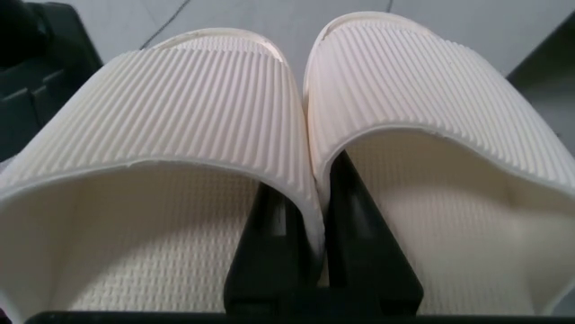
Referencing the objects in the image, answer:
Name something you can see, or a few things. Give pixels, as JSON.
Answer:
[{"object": "white slippers", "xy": [199, 117]}]

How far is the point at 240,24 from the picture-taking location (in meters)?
0.784
